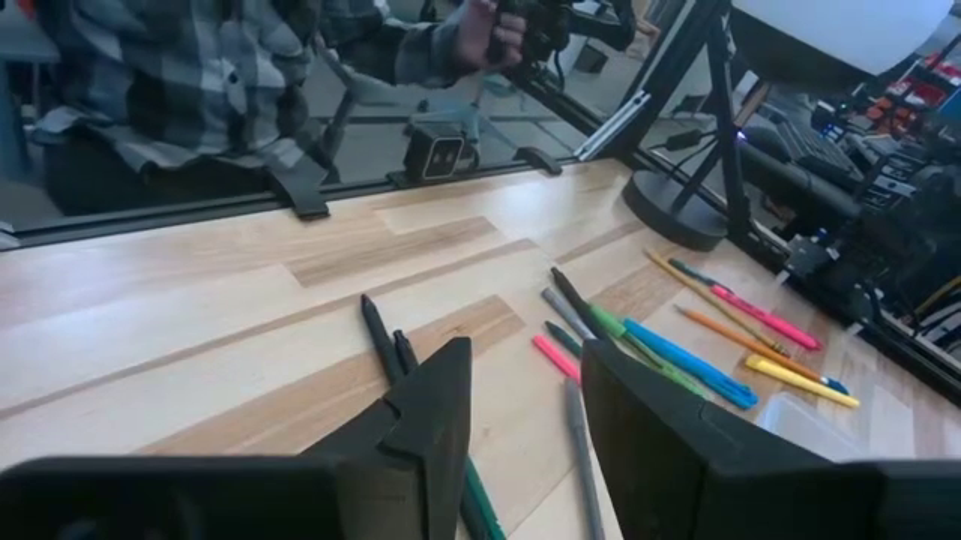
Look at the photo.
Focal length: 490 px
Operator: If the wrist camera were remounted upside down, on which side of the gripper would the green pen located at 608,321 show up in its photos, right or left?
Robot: left
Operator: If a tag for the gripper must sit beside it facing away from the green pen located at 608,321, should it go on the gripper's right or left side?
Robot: left
